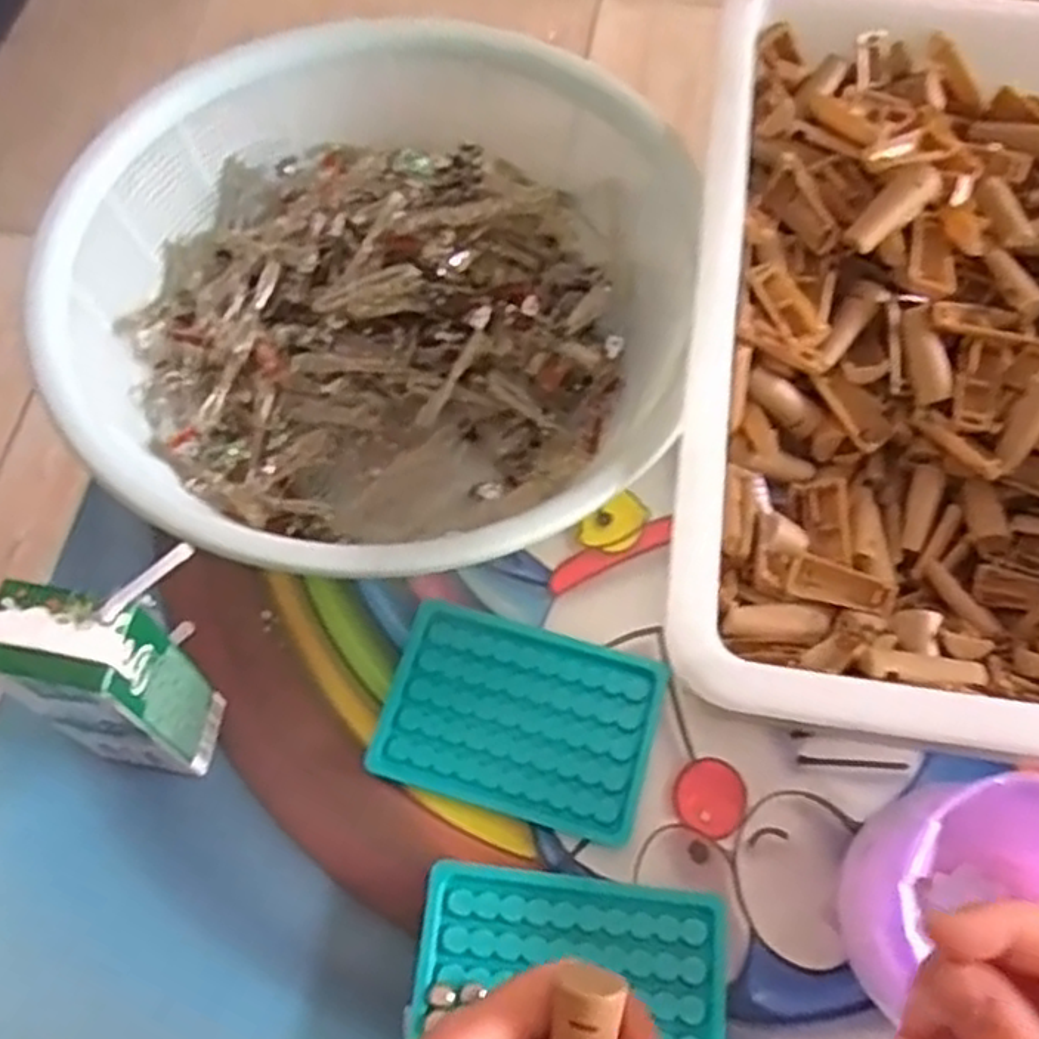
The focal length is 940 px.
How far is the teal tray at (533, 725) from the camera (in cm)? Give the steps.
Endpoints: (389, 686), (649, 759)
Actual size: about 13.3 cm
Size in pixels = sqrt((649 - 389)^2 + (759 - 686)^2) = 270 px
Depth = focal length * actual size / size in pixels = 940 * 13.3 / 270 = 46.3 cm
